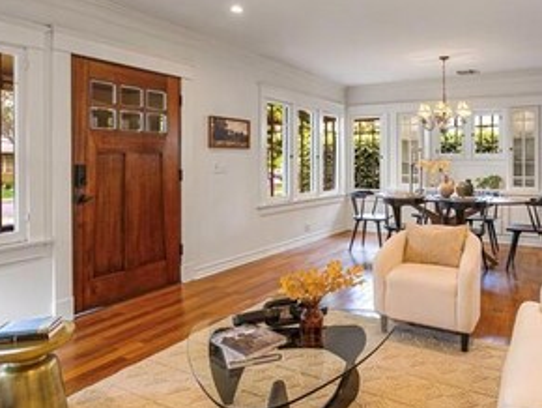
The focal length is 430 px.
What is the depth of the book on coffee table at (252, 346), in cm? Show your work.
Edges: (216, 350), (286, 338)
Physical span ≈ 32.1 cm
Span in the image = √((286 − 216)² + (350 − 338)²) = 71 px
Distance from the camera = focal length × physical span / span in the image = 430 × 32.1 / 71 = 194.4 cm
